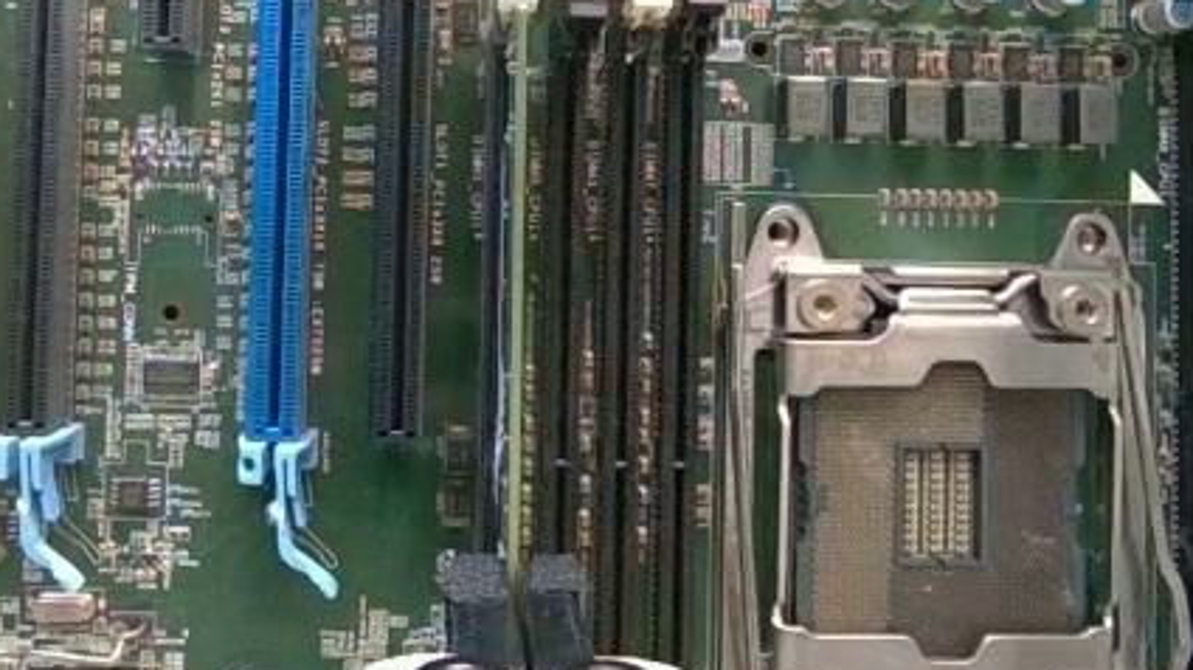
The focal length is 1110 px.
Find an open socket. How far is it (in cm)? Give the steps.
Position in the image: (949, 465)
Opposite edges: (723, 493), (1148, 505)
Span in pixels = √((1148 - 723)² + (505 - 493)²) = 425 px
Actual span ≈ 7.7 cm
Depth = focal length × actual span / span in pixels = 1110 × 7.7 / 425 = 20.1 cm
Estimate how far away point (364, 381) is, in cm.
19.5
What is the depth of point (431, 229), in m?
0.20
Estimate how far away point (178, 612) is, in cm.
19.2
